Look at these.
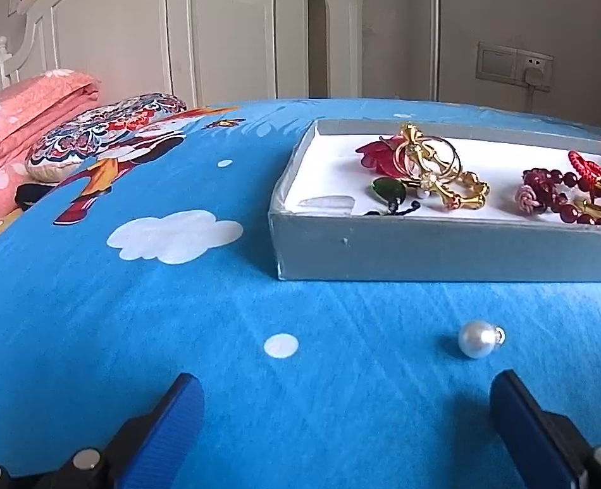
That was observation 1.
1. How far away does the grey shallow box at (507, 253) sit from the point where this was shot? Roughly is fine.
~15 cm
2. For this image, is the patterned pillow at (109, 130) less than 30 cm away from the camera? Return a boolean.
false
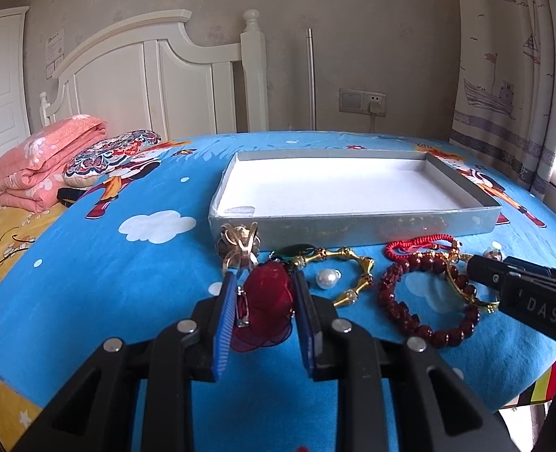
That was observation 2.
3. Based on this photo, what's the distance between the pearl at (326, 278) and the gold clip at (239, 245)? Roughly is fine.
~6 cm
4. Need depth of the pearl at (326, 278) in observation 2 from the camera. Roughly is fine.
~16 cm
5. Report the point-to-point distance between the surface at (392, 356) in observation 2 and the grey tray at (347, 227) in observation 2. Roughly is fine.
~13 cm
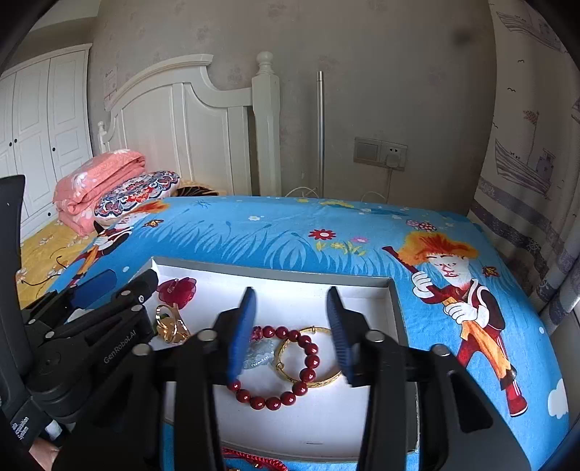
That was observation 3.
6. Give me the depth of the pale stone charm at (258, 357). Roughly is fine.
~17 cm
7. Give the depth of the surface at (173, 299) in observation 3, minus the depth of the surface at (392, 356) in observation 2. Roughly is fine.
14 cm
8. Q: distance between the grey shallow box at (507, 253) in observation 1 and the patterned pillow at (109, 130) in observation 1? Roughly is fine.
~70 cm
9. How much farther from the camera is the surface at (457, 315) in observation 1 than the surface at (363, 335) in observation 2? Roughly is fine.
8 cm
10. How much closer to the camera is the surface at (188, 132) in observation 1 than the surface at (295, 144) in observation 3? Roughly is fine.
32 cm
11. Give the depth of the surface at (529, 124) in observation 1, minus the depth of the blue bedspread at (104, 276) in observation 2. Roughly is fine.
27 cm
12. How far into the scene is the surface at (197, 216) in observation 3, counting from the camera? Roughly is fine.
~41 cm
